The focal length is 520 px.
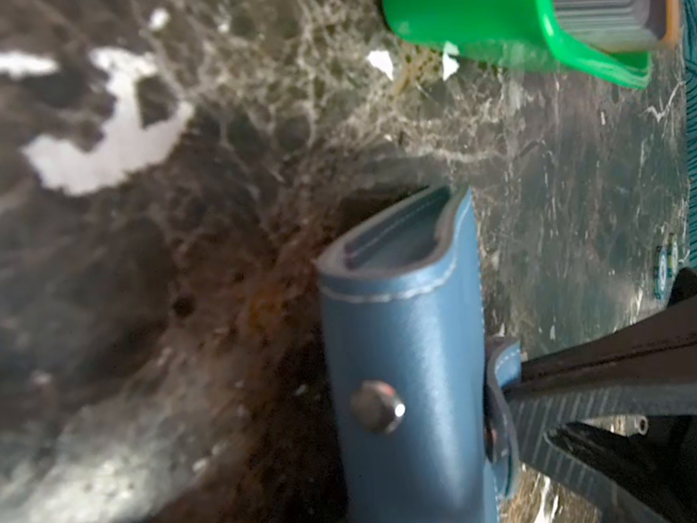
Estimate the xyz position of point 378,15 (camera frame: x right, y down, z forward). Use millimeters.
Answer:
(7, -49, 112)

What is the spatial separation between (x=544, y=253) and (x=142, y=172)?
0.147m

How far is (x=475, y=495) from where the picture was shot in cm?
7.9

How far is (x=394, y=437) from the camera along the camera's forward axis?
0.073 meters

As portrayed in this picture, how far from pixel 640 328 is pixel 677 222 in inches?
14.49

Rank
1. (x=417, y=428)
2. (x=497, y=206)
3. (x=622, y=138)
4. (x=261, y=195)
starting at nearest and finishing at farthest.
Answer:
(x=417, y=428) < (x=261, y=195) < (x=497, y=206) < (x=622, y=138)

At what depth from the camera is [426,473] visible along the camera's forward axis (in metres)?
0.074

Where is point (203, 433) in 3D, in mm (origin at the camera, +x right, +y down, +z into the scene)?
(-20, 24, 87)

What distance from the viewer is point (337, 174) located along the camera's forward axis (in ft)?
0.346

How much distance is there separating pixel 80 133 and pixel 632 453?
158mm

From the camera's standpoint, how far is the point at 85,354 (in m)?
0.075

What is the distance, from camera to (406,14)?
10.6cm

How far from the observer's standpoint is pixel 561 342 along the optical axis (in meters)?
0.202

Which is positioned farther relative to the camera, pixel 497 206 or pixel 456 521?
pixel 497 206

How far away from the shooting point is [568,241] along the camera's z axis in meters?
0.207

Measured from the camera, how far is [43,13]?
2.75 inches

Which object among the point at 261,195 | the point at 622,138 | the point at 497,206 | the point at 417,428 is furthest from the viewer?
the point at 622,138

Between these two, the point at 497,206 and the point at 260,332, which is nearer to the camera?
the point at 260,332

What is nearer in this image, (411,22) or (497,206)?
(411,22)

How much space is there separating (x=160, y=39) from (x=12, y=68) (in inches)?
0.71

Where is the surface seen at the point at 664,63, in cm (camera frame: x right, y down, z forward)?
(25.0, -14.9, 36.4)

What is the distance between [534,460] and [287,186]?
0.311 ft

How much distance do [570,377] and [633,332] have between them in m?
0.026
